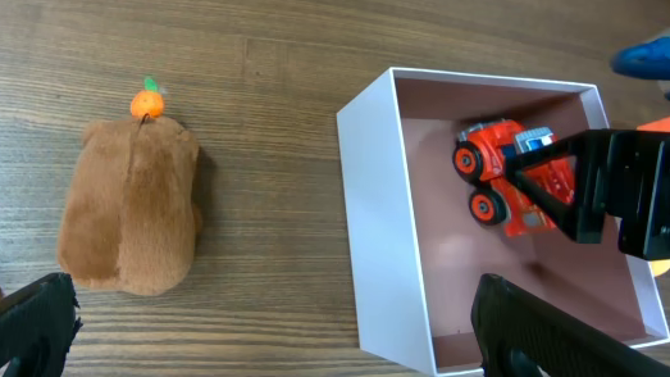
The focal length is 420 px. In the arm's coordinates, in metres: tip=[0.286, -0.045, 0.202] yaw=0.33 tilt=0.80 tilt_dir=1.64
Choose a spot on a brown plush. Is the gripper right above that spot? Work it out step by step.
Brown plush: at (131, 221)
Where the gripper would land: (195, 284)
Error right in the image ≈ -0.041 m
Error up in the image ≈ 0.031 m
Image right, in the arm's axes = (cos(yaw), sin(yaw)) = (cos(0.33), sin(0.33)) = (0.946, 0.324)
Image up, in the arm's axes = (-sin(yaw), cos(yaw)) = (-0.324, 0.946)
Move = error right × image right + error up × image up = -0.041 × (0.946, 0.324) + 0.031 × (-0.324, 0.946) = (-0.049, 0.016) m
Goal = tip + move = (0.286, -0.045) + (-0.049, 0.016) = (0.237, -0.029) m
Distance to move = √((-0.049)² + 0.016²) = 0.052 m
Lined up (within 0.02 m)? 0.052 ≥ 0.02, so no
